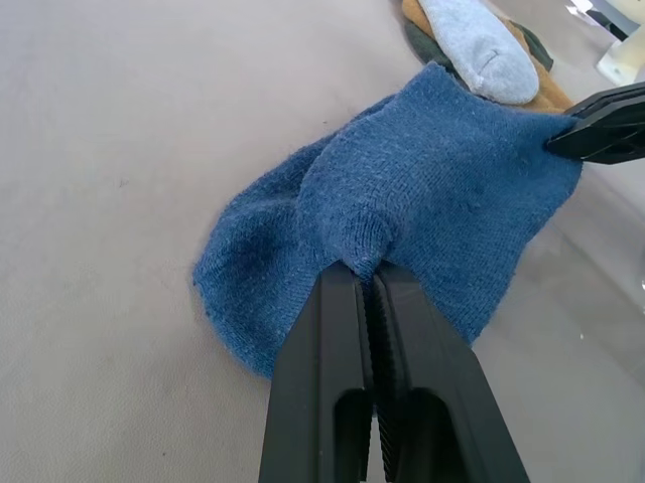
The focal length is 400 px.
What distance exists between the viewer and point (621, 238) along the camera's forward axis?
24.8 centimetres

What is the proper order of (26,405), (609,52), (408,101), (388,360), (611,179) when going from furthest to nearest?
1. (609,52)
2. (611,179)
3. (408,101)
4. (26,405)
5. (388,360)

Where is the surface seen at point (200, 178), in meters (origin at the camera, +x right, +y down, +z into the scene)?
(-0.046, -0.024, 0.150)

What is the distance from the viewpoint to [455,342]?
0.067 m

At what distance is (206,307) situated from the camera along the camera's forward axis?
0.119 metres

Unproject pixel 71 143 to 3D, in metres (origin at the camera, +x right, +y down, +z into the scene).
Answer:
(-0.089, -0.035, 0.139)

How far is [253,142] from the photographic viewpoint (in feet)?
0.564

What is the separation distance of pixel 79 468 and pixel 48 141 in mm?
106

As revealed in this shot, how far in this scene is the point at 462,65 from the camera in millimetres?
258

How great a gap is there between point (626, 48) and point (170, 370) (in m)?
0.612

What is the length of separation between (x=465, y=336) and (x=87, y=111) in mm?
157

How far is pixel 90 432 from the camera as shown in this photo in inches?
3.82

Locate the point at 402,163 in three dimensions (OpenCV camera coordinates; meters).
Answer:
(0.024, -0.024, 0.120)

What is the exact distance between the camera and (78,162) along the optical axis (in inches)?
5.36

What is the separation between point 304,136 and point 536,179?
4.29 inches

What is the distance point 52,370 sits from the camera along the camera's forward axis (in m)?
0.101

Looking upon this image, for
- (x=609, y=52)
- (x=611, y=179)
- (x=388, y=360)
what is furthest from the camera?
(x=609, y=52)

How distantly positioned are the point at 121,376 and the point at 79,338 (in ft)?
0.052

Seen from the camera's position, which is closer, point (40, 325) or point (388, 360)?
point (388, 360)

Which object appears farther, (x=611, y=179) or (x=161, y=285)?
(x=611, y=179)

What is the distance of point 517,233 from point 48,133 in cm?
17.6

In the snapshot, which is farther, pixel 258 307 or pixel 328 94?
pixel 328 94

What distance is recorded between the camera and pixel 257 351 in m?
0.114
